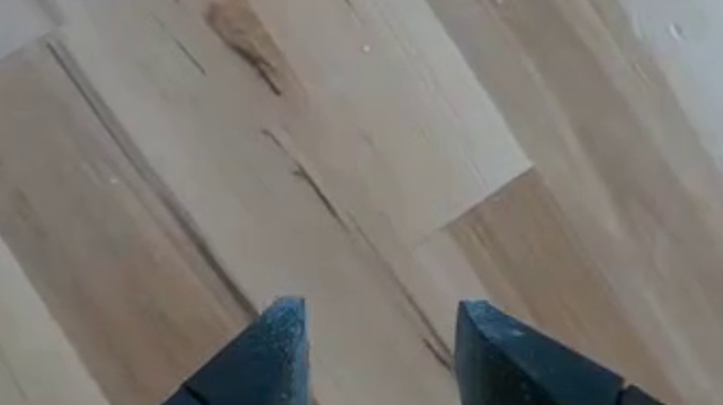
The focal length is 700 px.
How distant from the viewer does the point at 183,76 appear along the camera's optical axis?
0.18 m

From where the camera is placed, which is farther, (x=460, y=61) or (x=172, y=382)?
(x=460, y=61)

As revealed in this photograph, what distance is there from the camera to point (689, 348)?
8.14 inches

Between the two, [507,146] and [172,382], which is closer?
[172,382]

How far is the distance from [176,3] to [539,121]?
108 mm

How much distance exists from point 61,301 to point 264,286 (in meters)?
0.05

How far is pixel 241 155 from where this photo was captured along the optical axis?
18.6cm

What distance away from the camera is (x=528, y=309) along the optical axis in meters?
0.20

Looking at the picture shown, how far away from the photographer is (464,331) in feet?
0.34

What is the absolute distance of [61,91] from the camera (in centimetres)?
17.8

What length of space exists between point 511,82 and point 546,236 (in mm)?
46

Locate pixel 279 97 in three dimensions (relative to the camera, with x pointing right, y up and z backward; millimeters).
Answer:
(-23, 29, -190)

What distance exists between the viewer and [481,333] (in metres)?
0.09

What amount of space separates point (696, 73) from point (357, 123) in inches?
4.21

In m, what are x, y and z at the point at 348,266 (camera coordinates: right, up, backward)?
(-0.004, -0.017, -0.189)

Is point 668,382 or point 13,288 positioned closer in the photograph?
point 13,288

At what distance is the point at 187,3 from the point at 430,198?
86 mm

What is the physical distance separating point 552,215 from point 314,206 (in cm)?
6.9

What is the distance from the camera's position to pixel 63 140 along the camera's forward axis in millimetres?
177

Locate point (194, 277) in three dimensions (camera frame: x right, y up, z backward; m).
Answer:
(-0.044, -0.020, -0.180)

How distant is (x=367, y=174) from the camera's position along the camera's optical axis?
0.633ft
